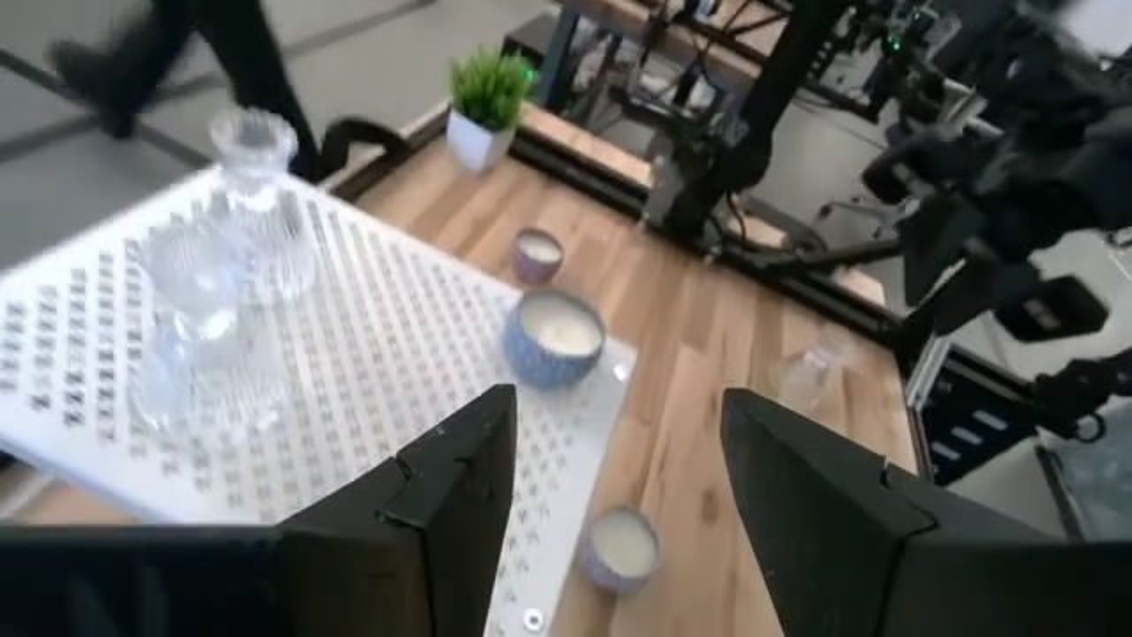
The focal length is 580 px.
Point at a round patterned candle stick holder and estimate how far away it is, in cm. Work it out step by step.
Position in the image: (536, 255)
Endpoints: (513, 256), (563, 256)
Size in the image = 563 − 513 = 50 px
True size ≈ 5.7 cm
Distance from the camera = focal length × true size ÷ size in the image = 580 × 5.7 ÷ 50 = 66.1 cm
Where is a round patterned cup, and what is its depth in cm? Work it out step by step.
Position in the image: (623, 542)
Endpoints: (607, 590), (636, 512)
Size in the image = √((636 − 607)² + (590 − 512)²) = 83 px
True size ≈ 6.3 cm
Distance from the camera = focal length × true size ÷ size in the image = 580 × 6.3 ÷ 83 = 44.0 cm
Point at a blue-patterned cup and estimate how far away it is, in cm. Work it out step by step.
Position in the image: (556, 328)
Endpoints: (536, 387), (567, 294)
Size in the image = √((567 − 536)² + (387 − 294)²) = 98 px
True size ≈ 6.3 cm
Distance from the camera = focal length × true size ÷ size in the image = 580 × 6.3 ÷ 98 = 37.3 cm
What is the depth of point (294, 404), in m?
0.29
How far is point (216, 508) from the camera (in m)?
0.25
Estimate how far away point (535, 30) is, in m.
2.27
